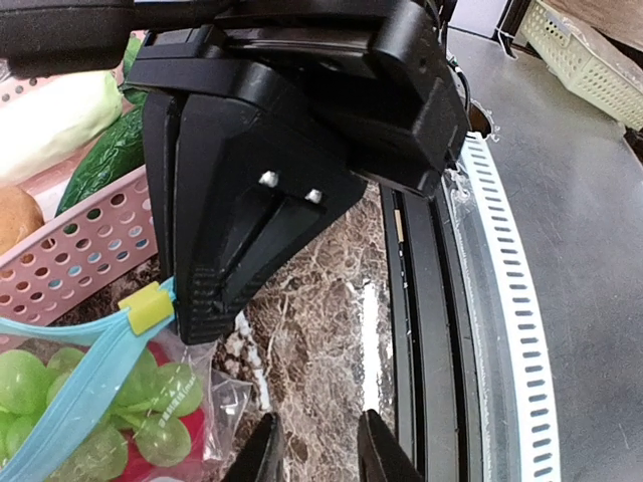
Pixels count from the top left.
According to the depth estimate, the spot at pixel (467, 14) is 499mm from the camera.
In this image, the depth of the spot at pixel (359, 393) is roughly 188mm.
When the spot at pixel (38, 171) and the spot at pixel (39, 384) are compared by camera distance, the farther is the spot at pixel (38, 171).
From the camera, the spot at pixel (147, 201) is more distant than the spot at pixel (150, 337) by 81mm.
